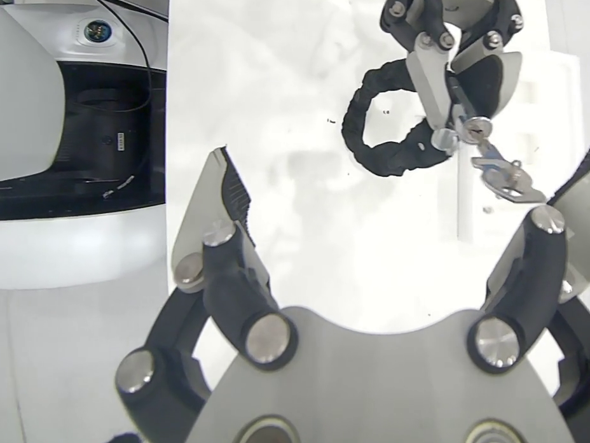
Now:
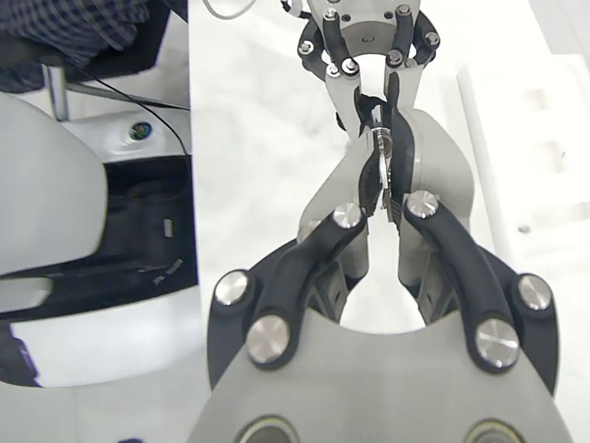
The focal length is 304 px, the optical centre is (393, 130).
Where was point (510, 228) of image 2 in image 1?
[476, 207]
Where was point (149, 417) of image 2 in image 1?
[85, 320]
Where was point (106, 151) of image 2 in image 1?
[57, 48]
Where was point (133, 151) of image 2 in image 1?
[88, 53]
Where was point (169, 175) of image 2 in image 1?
[126, 85]
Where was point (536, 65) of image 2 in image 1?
[537, 57]
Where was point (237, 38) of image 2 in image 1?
out of view
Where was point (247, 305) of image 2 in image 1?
on the gripper
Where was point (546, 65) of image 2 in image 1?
[546, 58]
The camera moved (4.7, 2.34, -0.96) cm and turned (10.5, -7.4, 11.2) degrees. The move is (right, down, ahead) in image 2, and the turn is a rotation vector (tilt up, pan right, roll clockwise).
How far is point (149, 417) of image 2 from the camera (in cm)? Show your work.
Match in image 1: (85, 320)
Lens distortion: too large to triangulate
Depth by eye ≈ 77.6 cm
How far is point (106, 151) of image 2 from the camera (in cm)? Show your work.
Match in image 1: (57, 48)
Lens distortion: too large to triangulate
Depth by eye ≈ 65.9 cm
